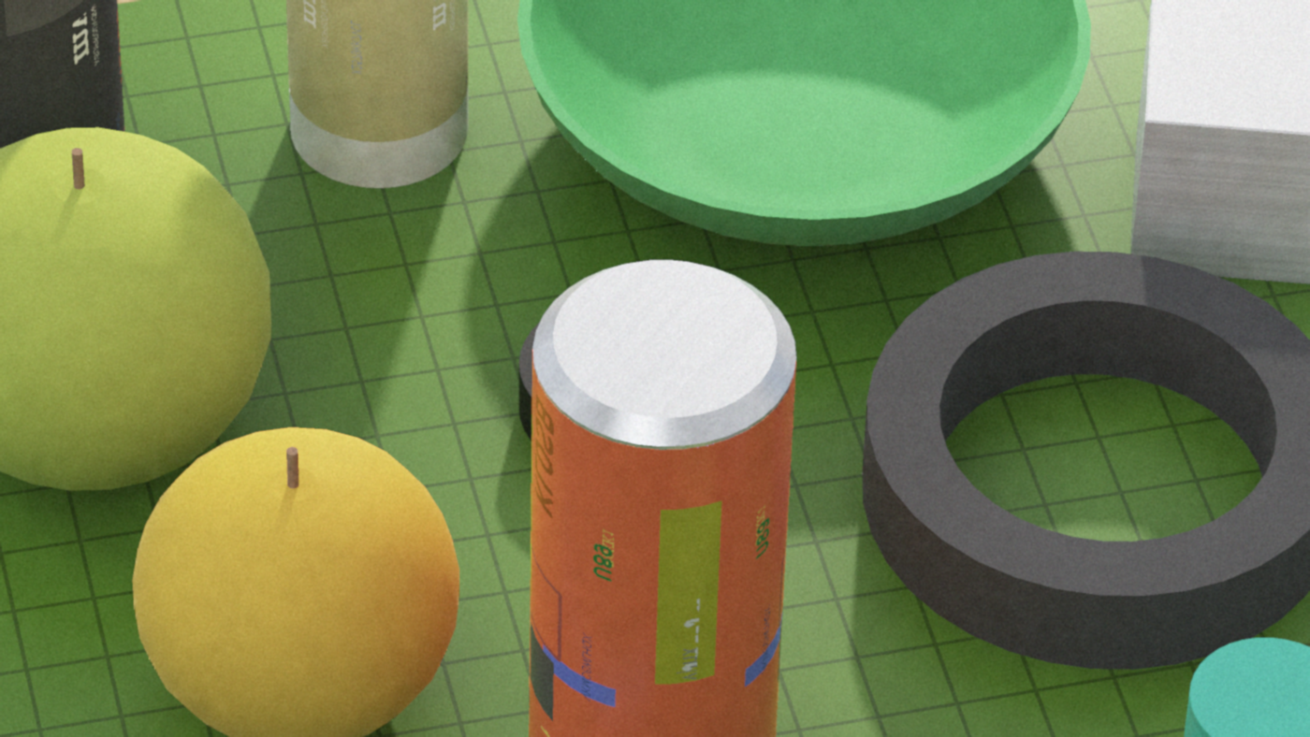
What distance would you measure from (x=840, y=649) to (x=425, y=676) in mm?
100

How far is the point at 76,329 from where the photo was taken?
1272 millimetres

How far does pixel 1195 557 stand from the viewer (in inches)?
50.60

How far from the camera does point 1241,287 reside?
1.346 m

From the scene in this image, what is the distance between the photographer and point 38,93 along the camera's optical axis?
1.337 m

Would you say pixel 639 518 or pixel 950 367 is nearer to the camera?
pixel 639 518

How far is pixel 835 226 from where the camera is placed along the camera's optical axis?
1348 millimetres

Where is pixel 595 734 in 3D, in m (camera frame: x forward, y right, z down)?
(1.224, -0.012, 0.077)

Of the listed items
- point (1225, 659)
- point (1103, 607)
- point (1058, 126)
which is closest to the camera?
point (1225, 659)

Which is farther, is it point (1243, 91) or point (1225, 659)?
point (1243, 91)

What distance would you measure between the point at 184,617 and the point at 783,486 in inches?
5.35

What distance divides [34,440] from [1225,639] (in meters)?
0.267

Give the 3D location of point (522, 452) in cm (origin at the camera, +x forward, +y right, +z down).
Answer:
(133.7, -3.0, 1.9)

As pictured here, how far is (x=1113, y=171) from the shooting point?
140.8 cm

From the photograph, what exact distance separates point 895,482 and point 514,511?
89mm

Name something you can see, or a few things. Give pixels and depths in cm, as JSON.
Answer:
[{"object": "bowl", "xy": [807, 105], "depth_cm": 141.6}]

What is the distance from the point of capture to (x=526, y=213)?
139.3 cm

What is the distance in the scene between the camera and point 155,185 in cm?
128.9
